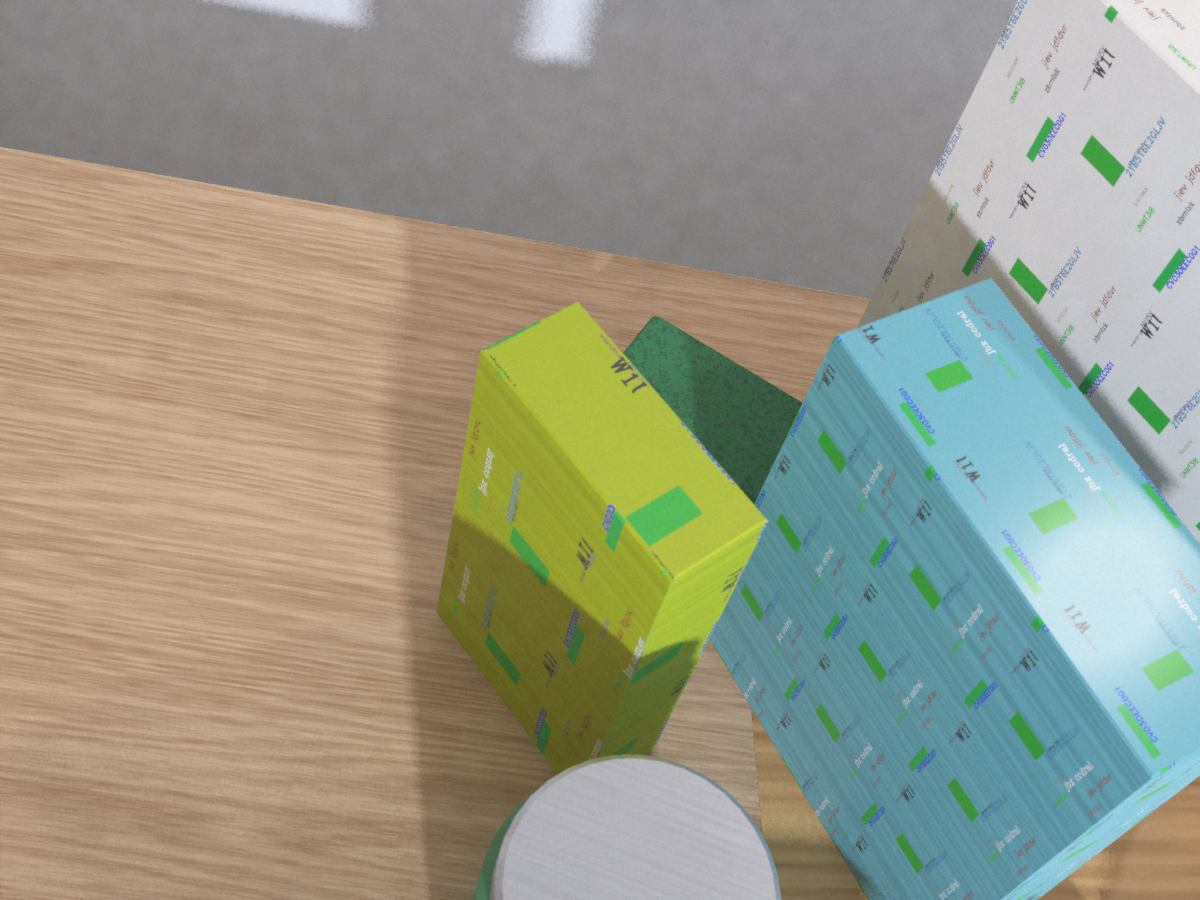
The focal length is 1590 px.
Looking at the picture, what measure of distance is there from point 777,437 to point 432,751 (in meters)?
0.19

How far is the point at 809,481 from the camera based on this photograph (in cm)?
53.6

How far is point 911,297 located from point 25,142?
0.73 meters

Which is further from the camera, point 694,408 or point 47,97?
point 47,97

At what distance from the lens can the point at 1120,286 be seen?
522 millimetres

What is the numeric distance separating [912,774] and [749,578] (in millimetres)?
99

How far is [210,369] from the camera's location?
2.247 feet

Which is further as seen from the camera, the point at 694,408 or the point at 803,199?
the point at 803,199

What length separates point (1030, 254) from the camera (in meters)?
0.55

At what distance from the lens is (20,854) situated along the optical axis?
0.56 metres

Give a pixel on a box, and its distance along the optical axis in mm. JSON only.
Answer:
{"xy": [966, 611], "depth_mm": 478}

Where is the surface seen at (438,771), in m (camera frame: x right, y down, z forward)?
(-0.061, 0.122, 0.605)

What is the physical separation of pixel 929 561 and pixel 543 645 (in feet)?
0.48

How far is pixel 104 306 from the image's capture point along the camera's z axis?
2.275 ft

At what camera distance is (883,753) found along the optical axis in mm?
554

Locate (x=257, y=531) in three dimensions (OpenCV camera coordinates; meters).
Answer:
(-0.139, 0.033, 0.647)

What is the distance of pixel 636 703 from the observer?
1.790ft

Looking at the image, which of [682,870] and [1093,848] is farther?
[1093,848]
